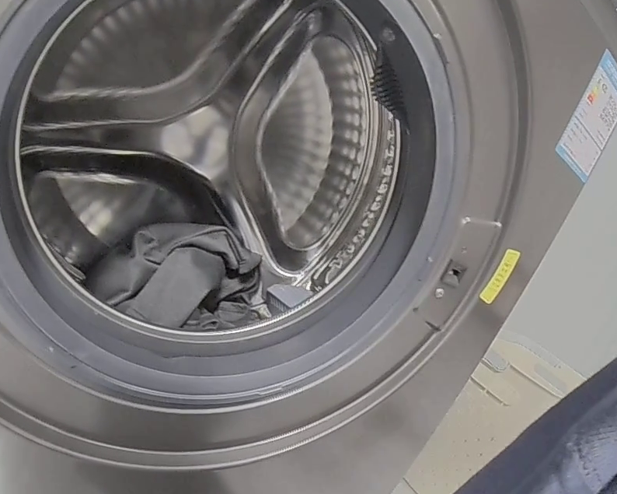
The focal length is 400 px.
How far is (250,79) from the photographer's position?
50.5 centimetres

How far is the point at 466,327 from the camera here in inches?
14.19

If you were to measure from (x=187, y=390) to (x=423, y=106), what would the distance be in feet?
0.881

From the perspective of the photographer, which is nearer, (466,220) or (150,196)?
(466,220)

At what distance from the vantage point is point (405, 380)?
355 millimetres

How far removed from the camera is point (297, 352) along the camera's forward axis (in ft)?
1.063

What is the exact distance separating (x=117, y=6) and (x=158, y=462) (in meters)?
0.489

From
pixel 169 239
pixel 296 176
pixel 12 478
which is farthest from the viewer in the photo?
pixel 296 176

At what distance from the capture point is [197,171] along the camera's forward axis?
52.1 cm

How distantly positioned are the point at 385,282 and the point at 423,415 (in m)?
0.170

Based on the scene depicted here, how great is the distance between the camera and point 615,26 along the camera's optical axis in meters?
0.289

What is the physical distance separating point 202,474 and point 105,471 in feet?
0.274

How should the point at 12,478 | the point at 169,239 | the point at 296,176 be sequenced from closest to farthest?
the point at 12,478 → the point at 169,239 → the point at 296,176

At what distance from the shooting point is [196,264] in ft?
1.394

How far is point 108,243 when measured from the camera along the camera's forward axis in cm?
51.4

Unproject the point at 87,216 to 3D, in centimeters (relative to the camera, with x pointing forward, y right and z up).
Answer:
(49.5, -28.1, 4.8)

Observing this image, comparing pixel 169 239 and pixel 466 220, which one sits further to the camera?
pixel 169 239

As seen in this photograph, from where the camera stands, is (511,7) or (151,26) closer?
(511,7)

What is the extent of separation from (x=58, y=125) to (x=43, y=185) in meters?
0.075

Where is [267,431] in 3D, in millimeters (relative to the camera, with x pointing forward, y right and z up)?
(325, -38, -158)

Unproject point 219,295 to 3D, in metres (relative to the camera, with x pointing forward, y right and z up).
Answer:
(0.493, -0.110, -0.056)

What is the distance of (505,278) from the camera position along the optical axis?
1.150 ft

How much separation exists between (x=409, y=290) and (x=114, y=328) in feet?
0.784
